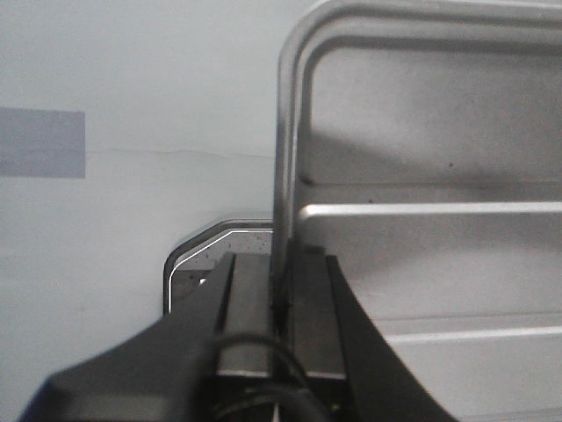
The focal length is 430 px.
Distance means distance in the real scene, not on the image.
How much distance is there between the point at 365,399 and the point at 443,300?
109mm

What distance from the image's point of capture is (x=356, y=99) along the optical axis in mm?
129

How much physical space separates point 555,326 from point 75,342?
0.927 m

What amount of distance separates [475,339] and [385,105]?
0.103m

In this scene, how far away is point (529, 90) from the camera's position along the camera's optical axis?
13.7 centimetres

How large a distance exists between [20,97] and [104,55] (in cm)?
19.4

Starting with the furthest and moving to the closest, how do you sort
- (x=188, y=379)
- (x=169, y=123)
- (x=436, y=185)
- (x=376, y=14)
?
(x=169, y=123)
(x=436, y=185)
(x=376, y=14)
(x=188, y=379)

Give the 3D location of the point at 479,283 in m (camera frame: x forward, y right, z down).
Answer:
(0.160, 0.077, 0.034)

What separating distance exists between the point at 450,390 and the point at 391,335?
44 mm

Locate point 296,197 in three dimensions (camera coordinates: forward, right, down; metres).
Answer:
(0.132, 0.008, 0.002)

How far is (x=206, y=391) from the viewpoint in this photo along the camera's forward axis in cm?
7.2

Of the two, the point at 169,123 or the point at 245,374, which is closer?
the point at 245,374

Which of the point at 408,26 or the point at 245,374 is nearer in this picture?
the point at 245,374

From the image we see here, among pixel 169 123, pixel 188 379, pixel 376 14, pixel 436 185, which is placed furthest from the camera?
pixel 169 123

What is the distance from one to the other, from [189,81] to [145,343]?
86.2cm

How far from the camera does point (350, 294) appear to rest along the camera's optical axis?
0.101 meters

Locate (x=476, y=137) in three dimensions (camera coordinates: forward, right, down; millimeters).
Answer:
(141, 66, -18)

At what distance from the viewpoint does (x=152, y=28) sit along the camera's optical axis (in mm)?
855

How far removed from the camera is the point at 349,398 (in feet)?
0.226

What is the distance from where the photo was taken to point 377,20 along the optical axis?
0.113 meters

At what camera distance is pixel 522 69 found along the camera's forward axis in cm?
13.4

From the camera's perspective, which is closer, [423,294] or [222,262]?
[222,262]

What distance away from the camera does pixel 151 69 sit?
34.22 inches
